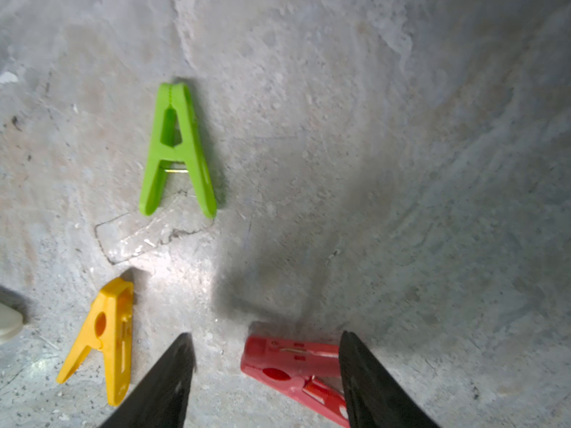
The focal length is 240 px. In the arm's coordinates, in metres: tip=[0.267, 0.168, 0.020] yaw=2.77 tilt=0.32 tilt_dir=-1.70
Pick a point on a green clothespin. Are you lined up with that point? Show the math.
Green clothespin: pixel (176, 152)
Where the gripper would land: (266, 319)
Offset right in the image ≈ -0.034 m
Offset up in the image ≈ 0.069 m
Image right, in the arm's axes = (cos(yaw), sin(yaw)) = (cos(2.77), sin(2.77)) = (-0.932, 0.363)
Image up, in the arm's axes = (-sin(yaw), cos(yaw)) = (-0.363, -0.932)
Move = offset right * image right + offset up * image up = -0.034 * (-0.932, 0.363) + 0.069 * (-0.363, -0.932) = (0.007, -0.077) m
Goal = tip + move = (0.267, 0.168) + (0.007, -0.077) = (0.274, 0.091) m
Length of the move = sqrt(0.007^2 + (-0.077)^2) = 0.077 m
Lined up (within 0.02 m)? 0.077 >= 0.02, so no
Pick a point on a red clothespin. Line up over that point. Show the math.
Red clothespin: pixel (291, 363)
Where the gripper would land: (266, 319)
Offset right in the image ≈ 0.011 m
Offset up in the image ≈ -0.013 m
Image right, in the arm's axes = (cos(yaw), sin(yaw)) = (cos(2.77), sin(2.77)) = (-0.932, 0.363)
Image up, in the arm's axes = (-sin(yaw), cos(yaw)) = (-0.363, -0.932)
Move = offset right * image right + offset up * image up = 0.011 * (-0.932, 0.363) + (-0.013) * (-0.363, -0.932) = (-0.006, 0.016) m
Goal = tip + move = (0.267, 0.168) + (-0.006, 0.016) = (0.261, 0.184) m
Length of the move = sqrt((-0.006)^2 + 0.016^2) = 0.017 m
Lined up to begin with (within 0.02 m)? 0.017 < 0.02, so yes
